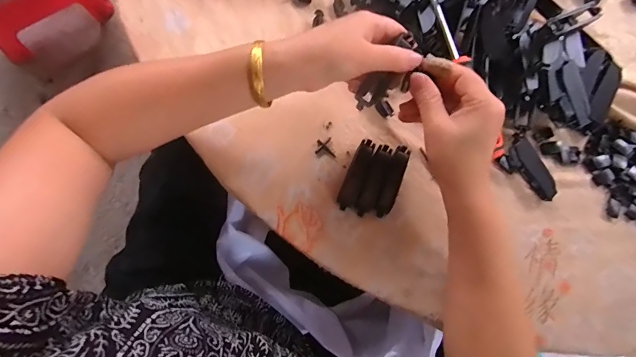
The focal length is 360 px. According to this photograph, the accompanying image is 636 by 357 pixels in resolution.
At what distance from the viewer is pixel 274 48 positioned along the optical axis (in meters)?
0.284

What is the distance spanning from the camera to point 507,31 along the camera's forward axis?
15.08 inches

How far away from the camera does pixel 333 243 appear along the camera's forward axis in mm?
364

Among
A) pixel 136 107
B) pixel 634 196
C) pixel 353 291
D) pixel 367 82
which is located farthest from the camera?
pixel 353 291

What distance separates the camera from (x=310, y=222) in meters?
0.364

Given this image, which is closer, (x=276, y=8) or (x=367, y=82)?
(x=367, y=82)

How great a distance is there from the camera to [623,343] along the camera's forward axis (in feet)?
1.143

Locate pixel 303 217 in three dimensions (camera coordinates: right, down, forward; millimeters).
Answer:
(-15, 40, 364)

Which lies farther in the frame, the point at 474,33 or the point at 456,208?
the point at 474,33

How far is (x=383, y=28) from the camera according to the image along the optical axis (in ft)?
1.022

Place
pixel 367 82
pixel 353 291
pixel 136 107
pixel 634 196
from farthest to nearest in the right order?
pixel 353 291, pixel 634 196, pixel 367 82, pixel 136 107

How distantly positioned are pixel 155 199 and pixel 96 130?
23.1 centimetres

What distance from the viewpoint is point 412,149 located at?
376 mm

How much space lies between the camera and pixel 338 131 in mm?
386

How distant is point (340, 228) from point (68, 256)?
231mm

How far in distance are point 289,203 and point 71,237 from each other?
18.5 cm

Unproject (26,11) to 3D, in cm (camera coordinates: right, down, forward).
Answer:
(-87.4, -50.0, 107.9)

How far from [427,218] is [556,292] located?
14.6 cm

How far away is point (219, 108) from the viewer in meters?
0.319

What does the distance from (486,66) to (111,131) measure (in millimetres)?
371

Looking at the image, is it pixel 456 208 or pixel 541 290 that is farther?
pixel 541 290

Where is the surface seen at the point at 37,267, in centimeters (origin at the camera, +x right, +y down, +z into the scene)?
(-19.5, 6.2, 25.1)

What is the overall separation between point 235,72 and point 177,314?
219 millimetres
